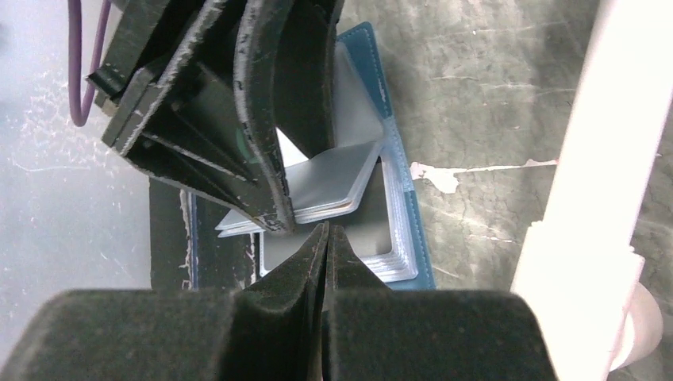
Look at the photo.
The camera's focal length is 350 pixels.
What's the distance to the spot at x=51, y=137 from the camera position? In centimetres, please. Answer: around 39.7cm
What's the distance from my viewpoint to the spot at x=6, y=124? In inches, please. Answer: around 18.0in
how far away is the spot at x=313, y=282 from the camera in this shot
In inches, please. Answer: around 3.2in
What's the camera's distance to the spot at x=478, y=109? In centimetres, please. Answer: around 17.8cm
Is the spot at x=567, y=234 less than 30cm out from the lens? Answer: yes
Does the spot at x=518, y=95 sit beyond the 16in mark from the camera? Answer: no
